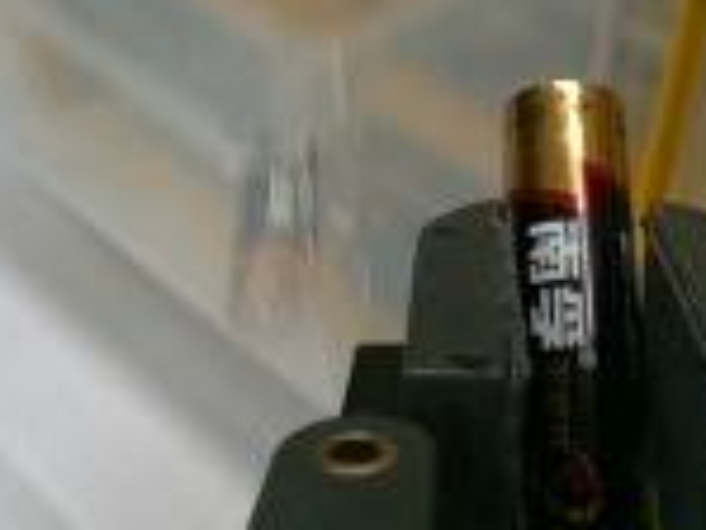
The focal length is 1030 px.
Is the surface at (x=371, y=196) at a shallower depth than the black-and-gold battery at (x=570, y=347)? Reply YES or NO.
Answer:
NO
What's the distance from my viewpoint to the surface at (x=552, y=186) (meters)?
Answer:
~0.103m
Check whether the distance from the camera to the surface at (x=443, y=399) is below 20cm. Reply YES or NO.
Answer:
YES
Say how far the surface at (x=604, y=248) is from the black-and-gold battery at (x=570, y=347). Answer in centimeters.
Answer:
~1.1cm
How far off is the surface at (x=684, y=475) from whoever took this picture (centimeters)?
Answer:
~8.1cm
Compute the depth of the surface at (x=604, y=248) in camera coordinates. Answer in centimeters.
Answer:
~9.9cm
